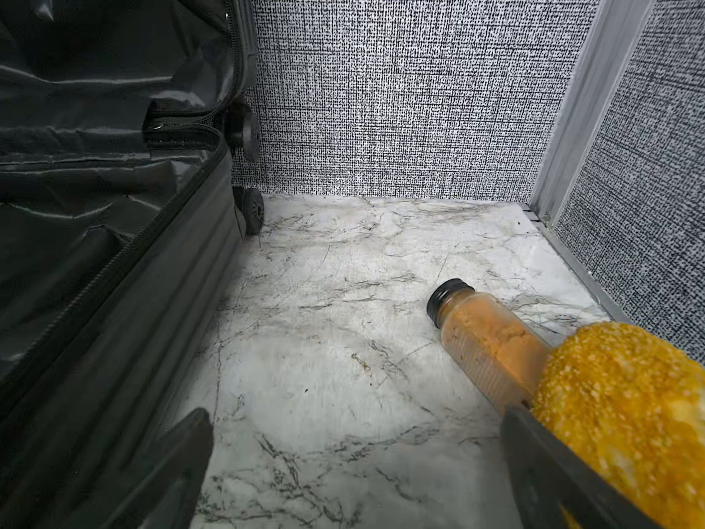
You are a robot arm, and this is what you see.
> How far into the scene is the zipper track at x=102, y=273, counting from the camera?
137 mm
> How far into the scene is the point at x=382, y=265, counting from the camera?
336 mm
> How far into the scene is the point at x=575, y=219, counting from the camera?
409 mm
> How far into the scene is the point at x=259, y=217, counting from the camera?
376 mm
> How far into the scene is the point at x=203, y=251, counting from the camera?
223 mm
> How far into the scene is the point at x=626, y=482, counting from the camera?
111 mm
